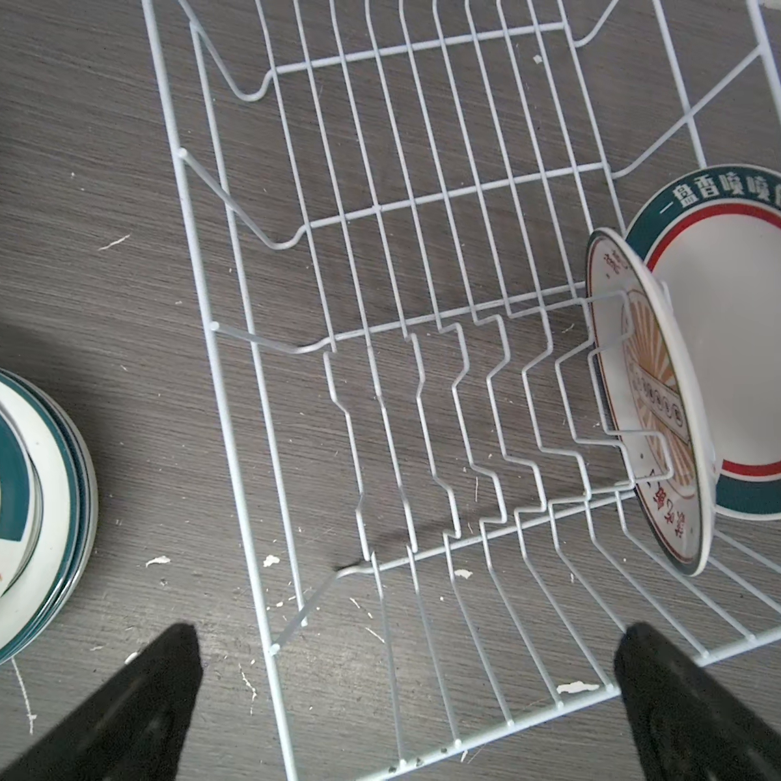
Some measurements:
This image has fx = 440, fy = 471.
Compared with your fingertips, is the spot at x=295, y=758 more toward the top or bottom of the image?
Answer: The spot at x=295, y=758 is closer to the bottom edge than the fingertips.
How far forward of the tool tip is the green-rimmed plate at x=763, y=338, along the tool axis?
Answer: About 14.7cm.
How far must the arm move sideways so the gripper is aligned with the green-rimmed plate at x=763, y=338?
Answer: 17.2cm to the right or so.
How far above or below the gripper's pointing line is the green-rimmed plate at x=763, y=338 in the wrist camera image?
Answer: Just 1.4cm up.
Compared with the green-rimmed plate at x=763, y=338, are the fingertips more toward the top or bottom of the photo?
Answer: The fingertips are closer to the bottom edge than the green-rimmed plate at x=763, y=338.
